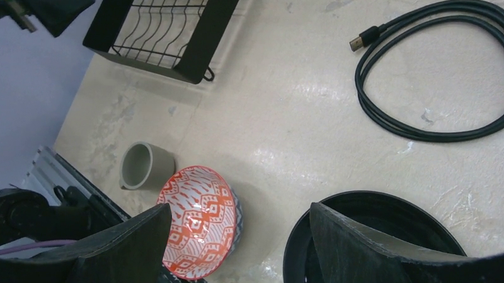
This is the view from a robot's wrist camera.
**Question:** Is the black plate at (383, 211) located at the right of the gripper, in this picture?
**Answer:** Yes

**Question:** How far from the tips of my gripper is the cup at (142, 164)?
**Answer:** 12 in

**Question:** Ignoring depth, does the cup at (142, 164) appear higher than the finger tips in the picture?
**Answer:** Yes

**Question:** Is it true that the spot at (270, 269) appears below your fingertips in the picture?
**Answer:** Yes

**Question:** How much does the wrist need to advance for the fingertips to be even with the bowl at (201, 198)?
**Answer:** 5 in

